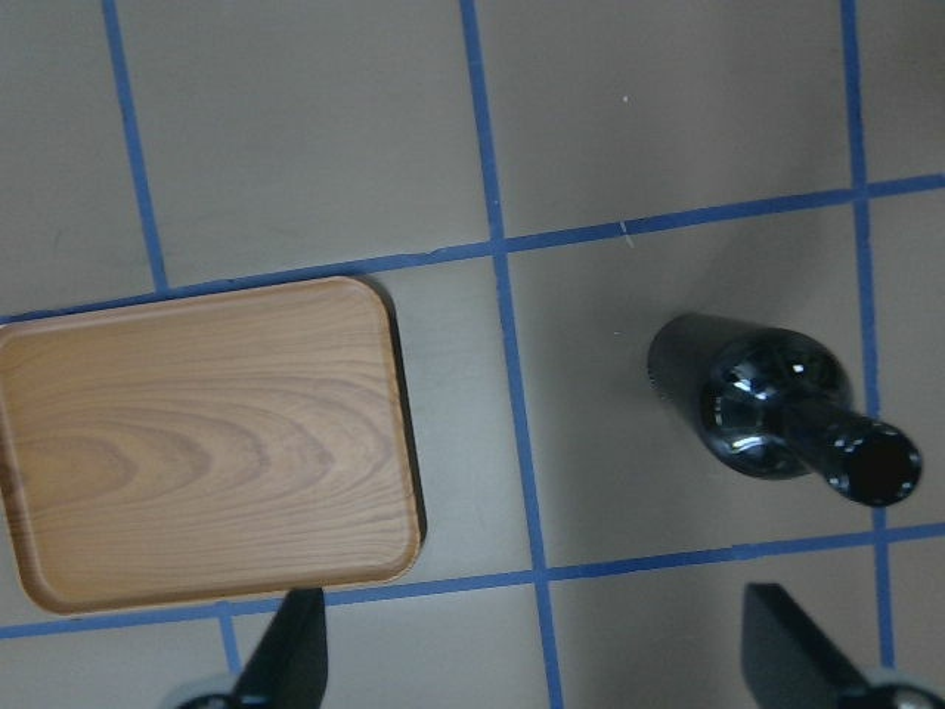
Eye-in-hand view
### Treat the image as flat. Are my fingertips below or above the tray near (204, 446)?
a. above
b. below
b

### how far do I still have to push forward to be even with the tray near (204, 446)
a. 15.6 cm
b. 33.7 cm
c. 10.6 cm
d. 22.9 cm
b

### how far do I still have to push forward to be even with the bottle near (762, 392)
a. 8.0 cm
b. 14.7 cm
b

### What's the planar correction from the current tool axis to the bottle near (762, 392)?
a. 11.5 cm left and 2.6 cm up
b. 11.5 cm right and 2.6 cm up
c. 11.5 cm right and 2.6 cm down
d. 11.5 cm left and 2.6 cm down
b

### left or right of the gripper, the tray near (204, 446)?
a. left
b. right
a

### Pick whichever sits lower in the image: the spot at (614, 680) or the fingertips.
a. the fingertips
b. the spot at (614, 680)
b

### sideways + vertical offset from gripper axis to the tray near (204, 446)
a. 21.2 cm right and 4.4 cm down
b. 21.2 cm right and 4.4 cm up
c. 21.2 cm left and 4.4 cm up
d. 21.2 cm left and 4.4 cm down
d

